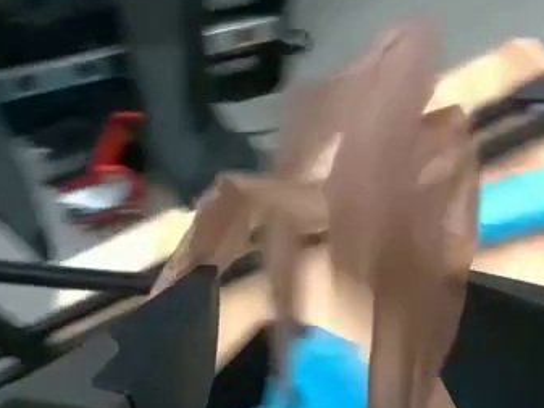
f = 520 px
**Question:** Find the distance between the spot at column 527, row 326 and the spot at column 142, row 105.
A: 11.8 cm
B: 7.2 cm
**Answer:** A

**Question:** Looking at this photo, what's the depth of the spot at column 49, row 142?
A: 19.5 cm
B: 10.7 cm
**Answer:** A

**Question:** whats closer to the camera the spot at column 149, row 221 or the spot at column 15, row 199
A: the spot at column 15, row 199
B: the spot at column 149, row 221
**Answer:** A

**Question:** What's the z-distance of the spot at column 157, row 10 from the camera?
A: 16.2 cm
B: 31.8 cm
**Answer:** A

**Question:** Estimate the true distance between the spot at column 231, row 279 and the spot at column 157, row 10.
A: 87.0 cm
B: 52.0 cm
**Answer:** B

